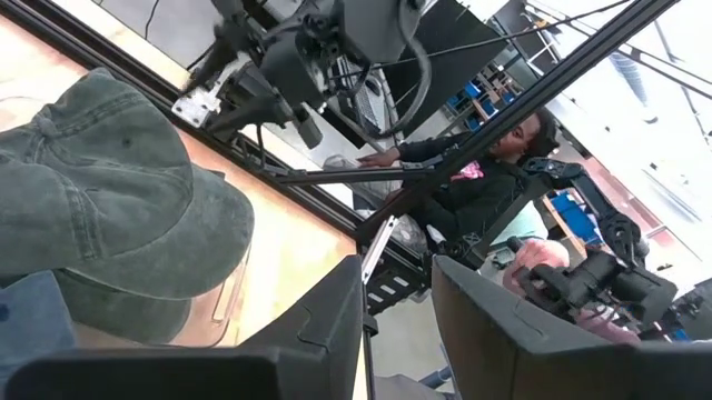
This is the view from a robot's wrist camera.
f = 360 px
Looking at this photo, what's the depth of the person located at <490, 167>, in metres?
1.397 metres
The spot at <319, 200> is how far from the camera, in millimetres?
785 millimetres
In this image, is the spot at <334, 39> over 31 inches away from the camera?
no
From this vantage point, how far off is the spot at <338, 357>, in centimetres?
6.7 centimetres
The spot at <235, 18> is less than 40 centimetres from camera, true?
yes
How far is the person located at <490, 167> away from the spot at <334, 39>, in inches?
47.2 inches
